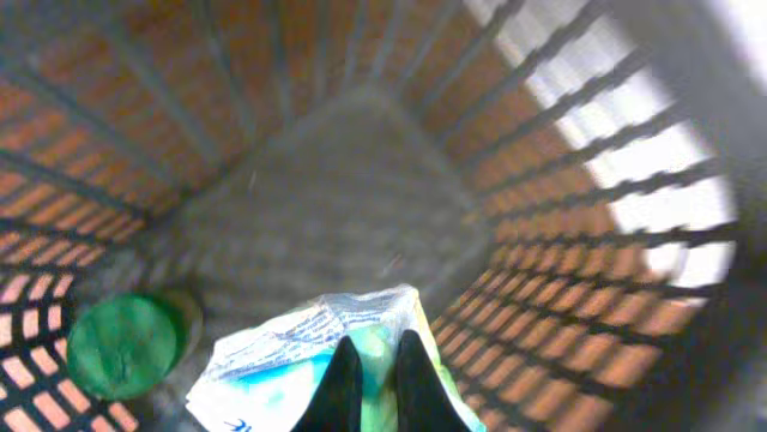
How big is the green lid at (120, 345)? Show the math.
Actual size ≈ 6.3 cm
Edges: (99, 305), (145, 390)
Size in pixels = √((145 - 99)² + (390 - 305)²) = 97 px
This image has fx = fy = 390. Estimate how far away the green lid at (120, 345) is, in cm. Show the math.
Distance from the camera = focal length × actual size / size in pixels = 390 × 6.3 / 97 = 25.3 cm
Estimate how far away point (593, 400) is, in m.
0.177
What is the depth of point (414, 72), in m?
0.347
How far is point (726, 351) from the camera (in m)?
0.160
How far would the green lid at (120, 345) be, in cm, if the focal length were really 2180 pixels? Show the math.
Distance from the camera = focal length × actual size / size in pixels = 2180 × 6.3 / 97 = 141.6 cm
